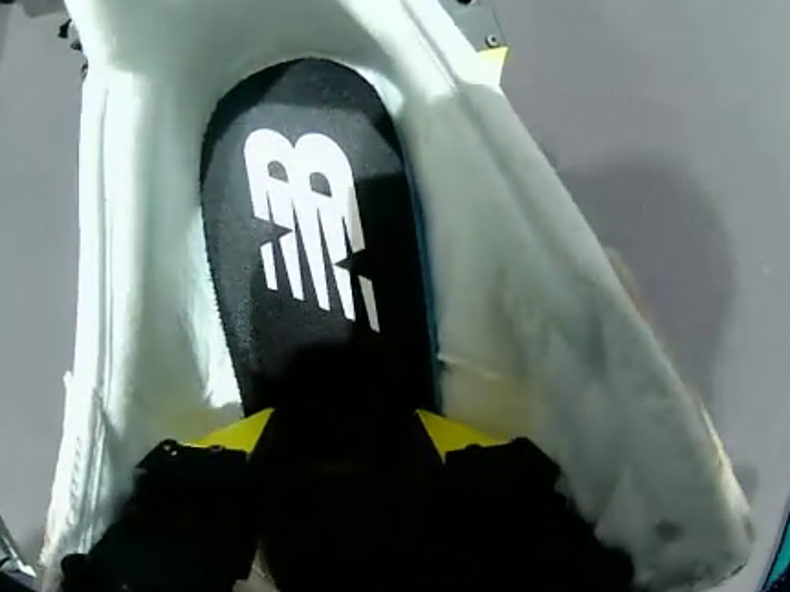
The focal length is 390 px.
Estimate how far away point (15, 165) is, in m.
0.178
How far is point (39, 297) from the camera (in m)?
0.170
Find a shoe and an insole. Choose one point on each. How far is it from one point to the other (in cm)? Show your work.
Shoe: at (314, 175), depth ≈ 10.0 cm
Insole: at (310, 215), depth ≈ 10.1 cm
Difference across the image ≈ 1.1 cm
Depth difference = 10.1 - 10.0 = 0.1 cm
Total distance = sqrt(difference across the image^2 + depth difference^2) = sqrt(1.1^2 + 0.1^2) = 1.1 cm
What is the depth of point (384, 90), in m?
0.094
